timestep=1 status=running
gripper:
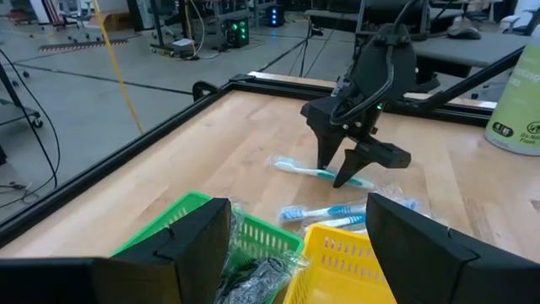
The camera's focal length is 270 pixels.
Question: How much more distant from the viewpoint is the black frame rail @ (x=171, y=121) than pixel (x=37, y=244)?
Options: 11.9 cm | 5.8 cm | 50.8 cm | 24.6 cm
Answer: 24.6 cm

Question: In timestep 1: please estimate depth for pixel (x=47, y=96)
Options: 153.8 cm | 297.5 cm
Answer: 297.5 cm

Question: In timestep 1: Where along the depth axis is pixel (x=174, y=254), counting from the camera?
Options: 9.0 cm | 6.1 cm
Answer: 6.1 cm

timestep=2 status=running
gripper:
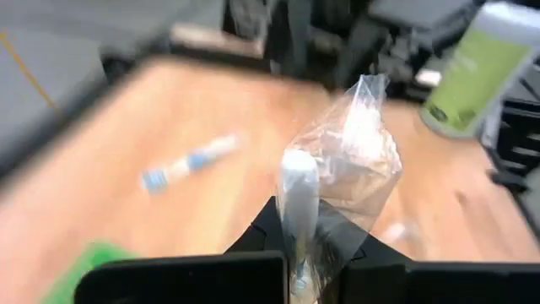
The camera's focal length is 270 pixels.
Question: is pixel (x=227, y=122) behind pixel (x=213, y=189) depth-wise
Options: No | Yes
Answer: Yes

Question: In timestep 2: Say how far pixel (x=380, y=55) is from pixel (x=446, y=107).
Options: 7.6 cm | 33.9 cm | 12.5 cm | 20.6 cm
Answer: 33.9 cm

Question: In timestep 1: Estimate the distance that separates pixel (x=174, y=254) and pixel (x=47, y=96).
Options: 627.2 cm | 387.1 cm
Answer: 387.1 cm

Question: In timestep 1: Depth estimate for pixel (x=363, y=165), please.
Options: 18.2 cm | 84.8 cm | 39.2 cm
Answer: 39.2 cm

